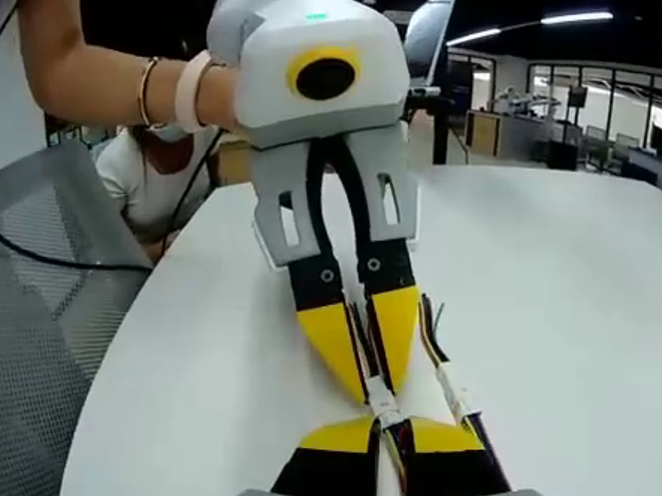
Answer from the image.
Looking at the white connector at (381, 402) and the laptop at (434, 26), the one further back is the laptop.
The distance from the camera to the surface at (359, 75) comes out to 10.8 cm.
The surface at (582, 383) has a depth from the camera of 12.2 cm.
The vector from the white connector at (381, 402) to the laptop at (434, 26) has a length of 67.5 cm.
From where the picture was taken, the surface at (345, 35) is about 9.3 cm away.
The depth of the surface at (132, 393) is 15.1 cm.
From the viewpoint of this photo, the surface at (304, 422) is 13.3 cm away.
